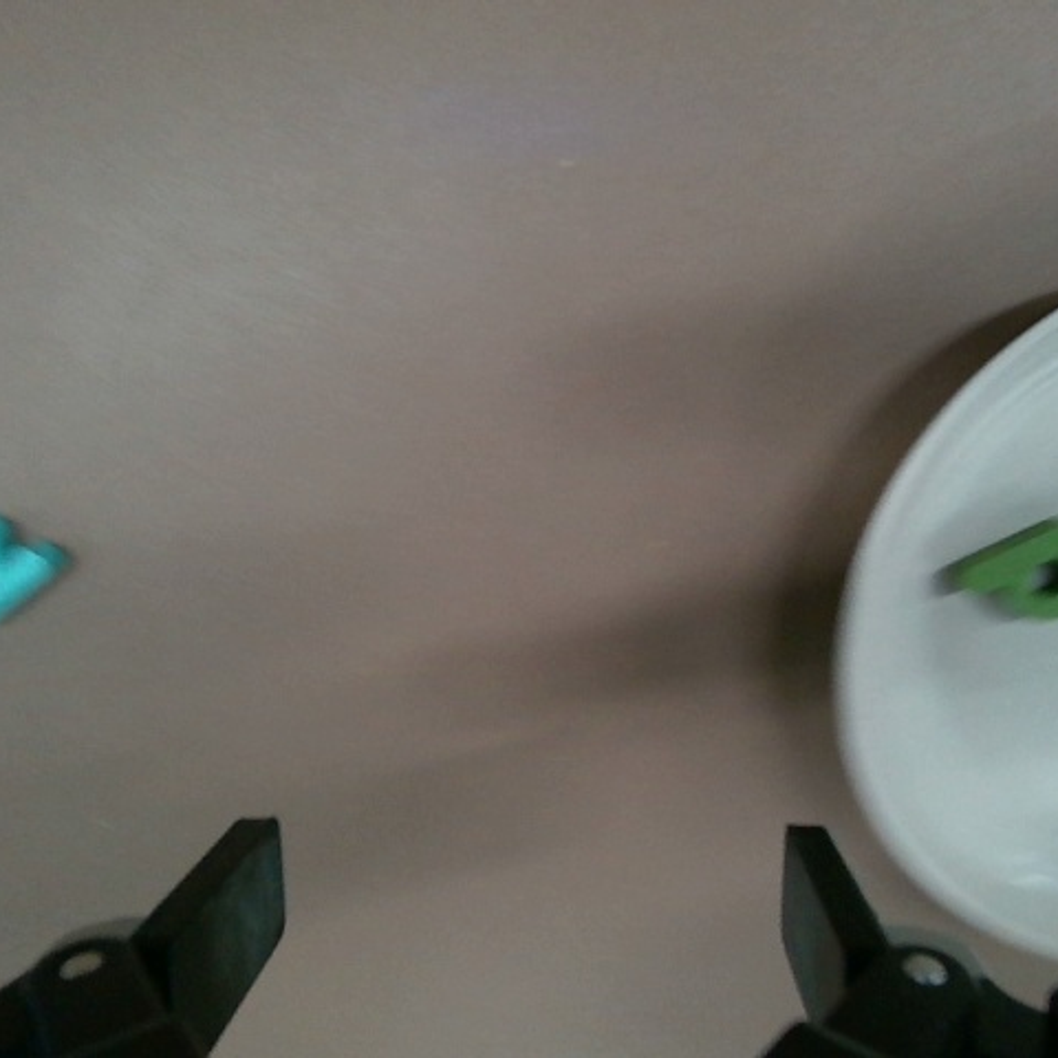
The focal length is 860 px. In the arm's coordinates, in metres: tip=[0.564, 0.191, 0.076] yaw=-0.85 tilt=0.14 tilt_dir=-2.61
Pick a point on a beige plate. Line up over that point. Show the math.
Beige plate: at (946, 750)
Spot straight below the gripper: (562, 671)
Error right in the image ≈ 0.108 m
Error up in the image ≈ -0.021 m
Image right, in the arm's axes = (cos(yaw), sin(yaw)) = (cos(-0.85), sin(-0.85)) = (0.660, -0.751)
Image up, in the arm's axes = (-sin(yaw), cos(yaw)) = (0.751, 0.660)
Move = error right × image right + error up × image up = 0.108 × (0.660, -0.751) + (-0.021) × (0.751, 0.660) = (0.056, -0.095) m
New position = tip + move = (0.564, 0.191) + (0.056, -0.095) = (0.620, 0.096) m
Length of the move = √(0.056² + (-0.095)²) = 0.110 m
Already lined up (within 0.02 m)? 0.110 ≥ 0.02, so no
